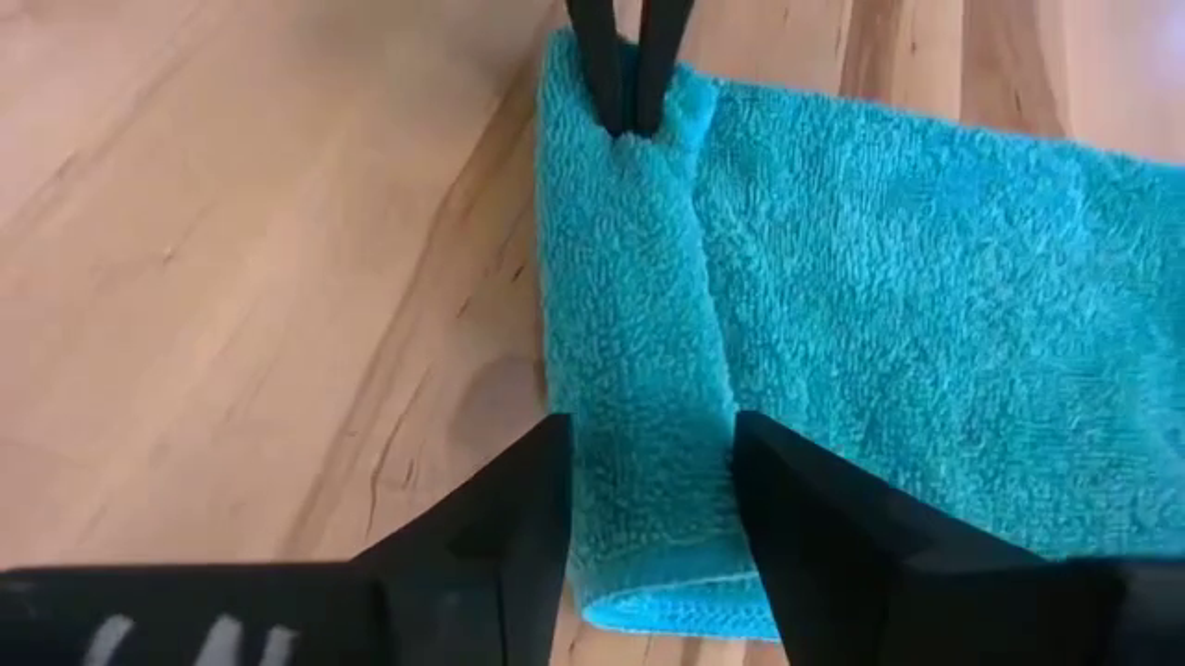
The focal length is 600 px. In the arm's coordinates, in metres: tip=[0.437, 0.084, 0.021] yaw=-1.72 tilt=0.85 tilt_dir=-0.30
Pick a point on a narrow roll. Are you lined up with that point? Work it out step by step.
Narrow roll: at (632, 352)
Going straight down, the gripper lands at: (652, 440)
Error right in the image ≈ -0.004 m
Error up in the image ≈ 0.019 m
Image right, in the arm's axes = (cos(yaw), sin(yaw)) = (cos(-1.72), sin(-1.72)) = (-0.149, -0.989)
Image up, in the arm's axes = (-sin(yaw), cos(yaw)) = (0.989, -0.149)
Move = error right × image right + error up × image up = -0.004 × (-0.149, -0.989) + 0.019 × (0.989, -0.149) = (0.019, 0.001) m
Target = tip + move = (0.437, 0.084) + (0.019, 0.001) = (0.456, 0.085) m
Distance to move = √(0.019² + 0.001²) = 0.019 m
Lined up (within 0.02 m)? 0.019 < 0.02, so yes
